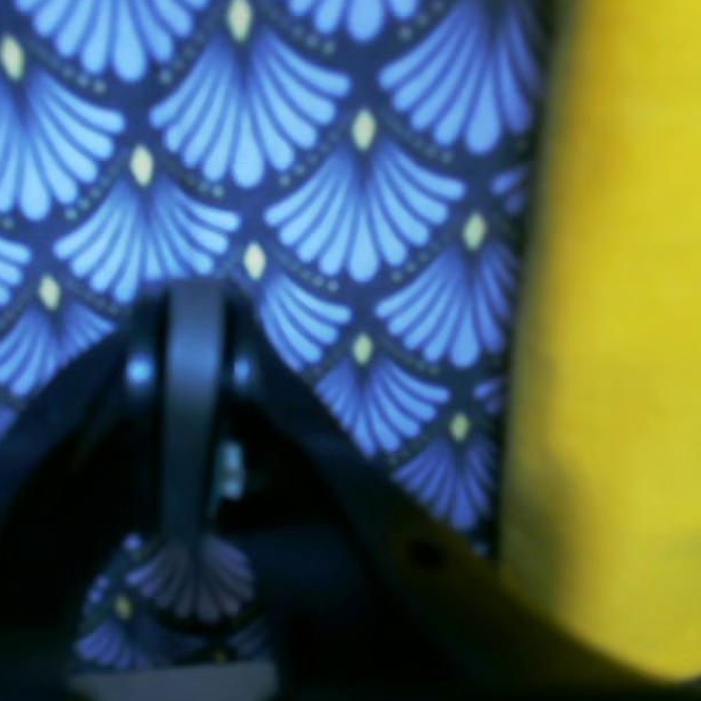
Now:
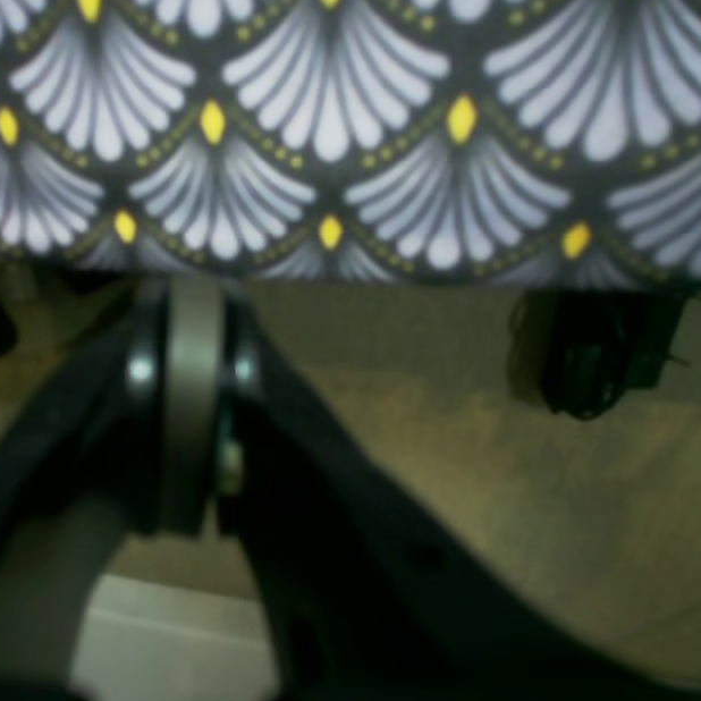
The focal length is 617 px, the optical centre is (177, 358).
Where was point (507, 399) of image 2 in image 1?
hidden
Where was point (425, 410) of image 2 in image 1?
hidden
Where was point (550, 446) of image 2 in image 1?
hidden
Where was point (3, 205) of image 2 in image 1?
out of view
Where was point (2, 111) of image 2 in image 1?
out of view
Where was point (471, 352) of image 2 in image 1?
hidden
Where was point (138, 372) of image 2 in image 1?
on the gripper
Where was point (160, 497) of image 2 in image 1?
on the gripper
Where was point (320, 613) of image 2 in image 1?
on the gripper
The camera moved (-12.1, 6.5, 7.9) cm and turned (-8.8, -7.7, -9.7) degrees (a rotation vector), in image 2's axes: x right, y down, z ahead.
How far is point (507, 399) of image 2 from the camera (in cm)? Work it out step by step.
Same point in image 1: hidden, so can't triangulate
Estimated depth ≈ 98.3 cm
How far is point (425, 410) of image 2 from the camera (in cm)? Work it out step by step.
Same point in image 1: hidden, so can't triangulate
Estimated depth ≈ 103.3 cm
